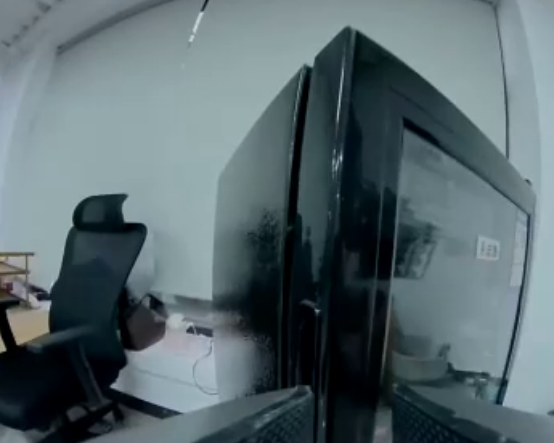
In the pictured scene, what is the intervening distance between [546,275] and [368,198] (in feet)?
3.654

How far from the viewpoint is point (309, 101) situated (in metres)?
0.138

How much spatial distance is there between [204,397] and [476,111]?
1.834 meters

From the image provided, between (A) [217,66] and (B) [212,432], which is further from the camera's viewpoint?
(A) [217,66]

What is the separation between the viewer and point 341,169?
0.110 metres

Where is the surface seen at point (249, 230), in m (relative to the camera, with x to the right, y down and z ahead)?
(-0.021, 0.007, 0.191)

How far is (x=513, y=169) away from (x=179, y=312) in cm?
130.5

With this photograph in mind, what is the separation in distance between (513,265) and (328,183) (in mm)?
274

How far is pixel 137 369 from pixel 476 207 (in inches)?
55.15

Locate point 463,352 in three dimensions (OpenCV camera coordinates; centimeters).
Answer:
(14.3, 10.2, 13.5)

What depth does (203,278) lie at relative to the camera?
115.4 cm

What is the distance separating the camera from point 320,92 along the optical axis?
0.130m

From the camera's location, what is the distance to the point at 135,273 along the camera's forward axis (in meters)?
1.262

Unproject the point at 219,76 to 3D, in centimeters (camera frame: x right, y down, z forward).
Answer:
(-33.1, -76.1, 127.6)

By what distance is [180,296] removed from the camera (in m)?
1.171

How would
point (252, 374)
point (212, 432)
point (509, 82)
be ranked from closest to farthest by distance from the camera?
point (212, 432) < point (252, 374) < point (509, 82)

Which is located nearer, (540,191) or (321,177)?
(321,177)

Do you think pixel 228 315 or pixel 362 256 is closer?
pixel 362 256

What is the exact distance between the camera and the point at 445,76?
3.149 feet

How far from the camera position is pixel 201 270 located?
3.813 feet

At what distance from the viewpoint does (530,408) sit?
46.2cm

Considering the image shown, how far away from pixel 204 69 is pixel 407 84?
58.25 inches

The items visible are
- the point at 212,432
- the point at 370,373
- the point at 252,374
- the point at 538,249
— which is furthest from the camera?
the point at 538,249
